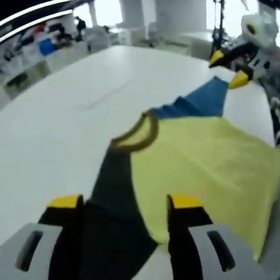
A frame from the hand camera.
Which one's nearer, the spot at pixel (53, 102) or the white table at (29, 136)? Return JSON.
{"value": "white table at (29, 136)"}
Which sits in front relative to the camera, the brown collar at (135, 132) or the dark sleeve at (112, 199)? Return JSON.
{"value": "dark sleeve"}
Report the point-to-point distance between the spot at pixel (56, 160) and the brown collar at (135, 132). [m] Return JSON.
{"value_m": 0.197}
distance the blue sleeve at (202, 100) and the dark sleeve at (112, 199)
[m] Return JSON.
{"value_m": 0.383}
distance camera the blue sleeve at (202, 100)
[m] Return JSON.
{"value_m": 0.396}
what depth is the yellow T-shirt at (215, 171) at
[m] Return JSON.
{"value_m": 0.243}
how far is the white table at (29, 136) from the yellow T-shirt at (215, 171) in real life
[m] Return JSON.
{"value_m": 0.516}
